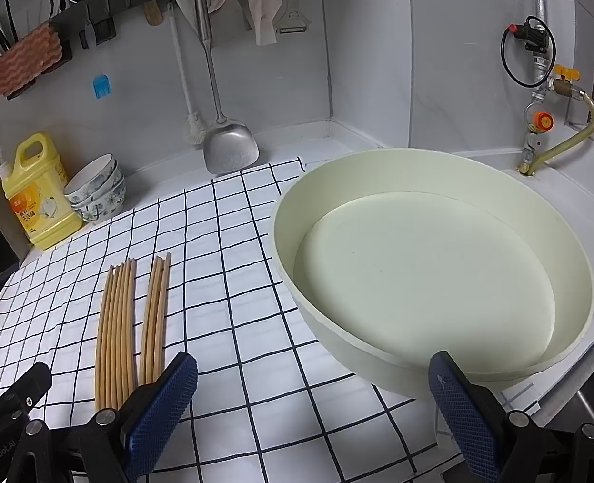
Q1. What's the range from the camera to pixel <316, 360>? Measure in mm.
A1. about 214 mm

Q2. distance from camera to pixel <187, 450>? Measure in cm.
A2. about 16.1 cm

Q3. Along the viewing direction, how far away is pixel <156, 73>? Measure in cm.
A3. about 42.9 cm

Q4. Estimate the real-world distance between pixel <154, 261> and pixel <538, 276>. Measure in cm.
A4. about 44.0 cm

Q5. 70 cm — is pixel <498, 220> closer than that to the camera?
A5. yes

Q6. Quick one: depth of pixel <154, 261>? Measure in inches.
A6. about 13.4 in

